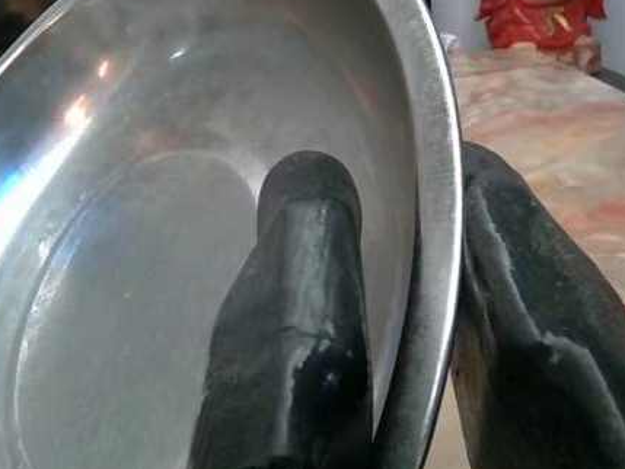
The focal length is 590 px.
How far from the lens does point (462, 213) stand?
7.1cm

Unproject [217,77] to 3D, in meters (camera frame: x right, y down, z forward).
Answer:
(-0.028, -0.046, 0.171)

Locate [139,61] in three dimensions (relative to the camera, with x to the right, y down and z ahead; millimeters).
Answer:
(-56, -56, 191)

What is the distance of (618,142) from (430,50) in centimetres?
58.3

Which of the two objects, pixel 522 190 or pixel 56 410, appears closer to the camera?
pixel 522 190

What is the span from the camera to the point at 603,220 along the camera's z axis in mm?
451

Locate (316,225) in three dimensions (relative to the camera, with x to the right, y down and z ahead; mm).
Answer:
(1, -1, 71)

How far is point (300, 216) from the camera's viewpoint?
0.073m

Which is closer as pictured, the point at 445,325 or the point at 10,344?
the point at 445,325

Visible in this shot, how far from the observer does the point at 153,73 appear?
18.9 cm

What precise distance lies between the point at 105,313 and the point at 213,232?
0.133 feet

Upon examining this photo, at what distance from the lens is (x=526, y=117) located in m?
0.685

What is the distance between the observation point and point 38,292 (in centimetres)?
18.8

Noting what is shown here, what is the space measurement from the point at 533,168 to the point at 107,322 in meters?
0.475

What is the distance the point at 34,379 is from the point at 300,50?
0.386ft

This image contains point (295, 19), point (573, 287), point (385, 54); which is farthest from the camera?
point (295, 19)

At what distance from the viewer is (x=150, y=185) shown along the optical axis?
18.0 cm

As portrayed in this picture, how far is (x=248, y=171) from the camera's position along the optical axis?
0.154 meters

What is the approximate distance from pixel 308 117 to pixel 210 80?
0.156ft

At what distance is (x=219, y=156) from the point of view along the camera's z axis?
164mm

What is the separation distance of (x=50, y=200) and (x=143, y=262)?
0.188 ft

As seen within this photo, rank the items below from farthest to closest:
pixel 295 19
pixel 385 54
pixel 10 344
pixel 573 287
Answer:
pixel 10 344 > pixel 295 19 > pixel 385 54 > pixel 573 287

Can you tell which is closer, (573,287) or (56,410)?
(573,287)
